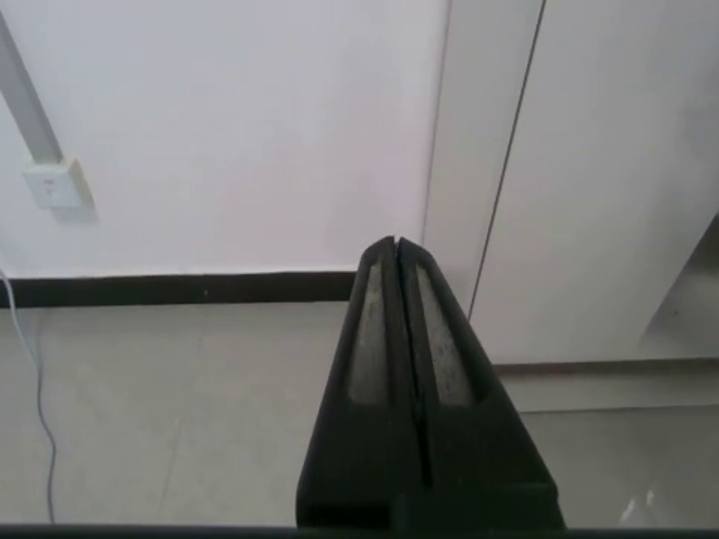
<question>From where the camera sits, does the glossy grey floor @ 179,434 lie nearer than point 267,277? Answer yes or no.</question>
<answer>yes</answer>
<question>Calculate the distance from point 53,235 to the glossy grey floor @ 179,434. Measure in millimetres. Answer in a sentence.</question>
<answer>The actual distance between point 53,235 and the glossy grey floor @ 179,434 is close to 374 millimetres.</answer>
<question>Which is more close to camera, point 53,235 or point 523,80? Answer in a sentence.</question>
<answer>In the depth comparison of point 53,235 and point 523,80, the closer one is point 523,80.</answer>
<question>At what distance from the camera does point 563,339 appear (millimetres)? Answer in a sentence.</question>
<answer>Seen from the camera, point 563,339 lies at a depth of 632 millimetres.</answer>
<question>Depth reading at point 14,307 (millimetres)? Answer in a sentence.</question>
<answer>The picture puts point 14,307 at a depth of 814 millimetres.</answer>
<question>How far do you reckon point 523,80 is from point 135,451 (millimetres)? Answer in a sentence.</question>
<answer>distance from point 523,80 to point 135,451 is roughly 681 millimetres</answer>
